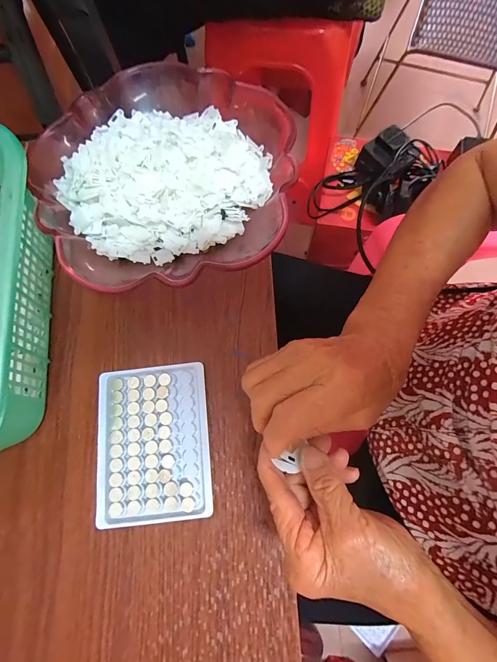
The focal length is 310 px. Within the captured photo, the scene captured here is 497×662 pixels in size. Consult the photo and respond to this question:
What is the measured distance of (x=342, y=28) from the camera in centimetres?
53.8

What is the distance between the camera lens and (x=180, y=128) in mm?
320

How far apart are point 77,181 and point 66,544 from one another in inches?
12.95

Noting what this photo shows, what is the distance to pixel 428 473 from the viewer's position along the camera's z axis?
0.916 feet

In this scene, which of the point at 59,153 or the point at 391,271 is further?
the point at 59,153

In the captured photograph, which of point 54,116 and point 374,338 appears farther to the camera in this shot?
point 54,116

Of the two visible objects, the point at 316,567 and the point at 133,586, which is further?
the point at 133,586

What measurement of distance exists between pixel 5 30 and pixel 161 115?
19.0cm

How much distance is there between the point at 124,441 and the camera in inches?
10.79

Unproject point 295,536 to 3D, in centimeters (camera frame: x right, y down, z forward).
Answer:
(2.9, 12.8, 19.2)

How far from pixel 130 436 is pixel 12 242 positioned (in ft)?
0.596

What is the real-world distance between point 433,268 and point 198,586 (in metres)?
0.317

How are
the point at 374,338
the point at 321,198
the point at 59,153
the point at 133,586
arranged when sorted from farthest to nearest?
the point at 321,198
the point at 59,153
the point at 133,586
the point at 374,338

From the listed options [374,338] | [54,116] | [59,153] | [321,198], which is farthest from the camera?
[321,198]

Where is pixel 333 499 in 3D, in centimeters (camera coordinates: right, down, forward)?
(5.5, 10.7, 19.8)

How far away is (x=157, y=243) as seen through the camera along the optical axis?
1.043 ft

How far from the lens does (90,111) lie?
322mm

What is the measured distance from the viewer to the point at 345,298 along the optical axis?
42.4 cm

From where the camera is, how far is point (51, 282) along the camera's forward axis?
31.7 centimetres

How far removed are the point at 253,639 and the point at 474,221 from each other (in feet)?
1.224

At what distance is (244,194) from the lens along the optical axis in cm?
31.4

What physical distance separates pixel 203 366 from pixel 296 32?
62.4 cm

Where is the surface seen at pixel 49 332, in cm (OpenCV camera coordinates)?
(-19.3, 0.1, 30.1)
